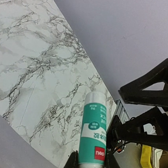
viewer distance to the green-and-white glue stick at x=93, y=129: 8.8 cm
viewer distance to pixel x=78, y=66: 50.2 cm
viewer distance to pixel x=66, y=77: 43.1 cm
viewer distance to pixel x=18, y=106: 27.3 cm
viewer distance to pixel x=96, y=164: 7.2 cm
